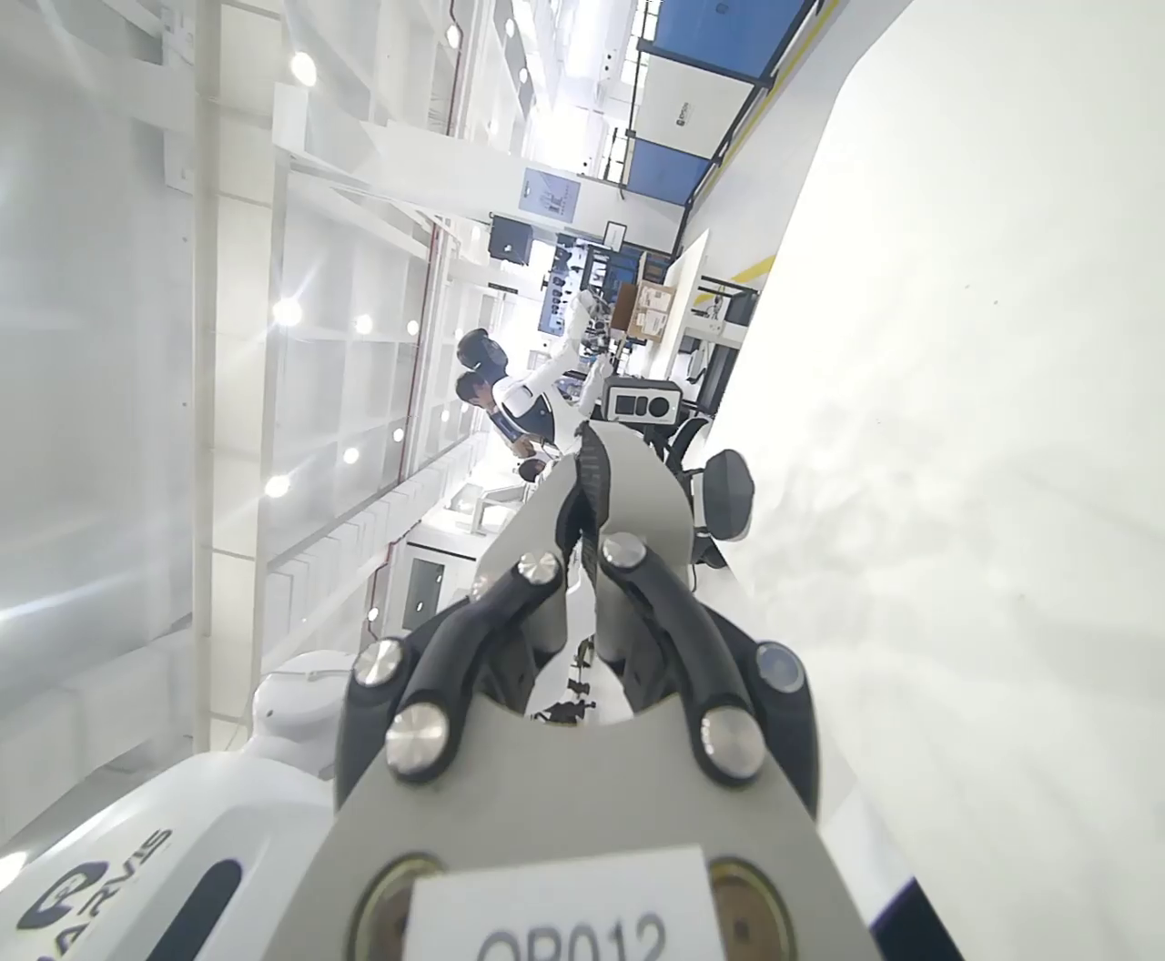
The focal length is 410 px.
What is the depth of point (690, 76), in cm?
283.8
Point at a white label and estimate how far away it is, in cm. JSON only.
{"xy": [644, 905], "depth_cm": 4.3}
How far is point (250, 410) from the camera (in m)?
2.774
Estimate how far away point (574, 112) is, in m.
4.603
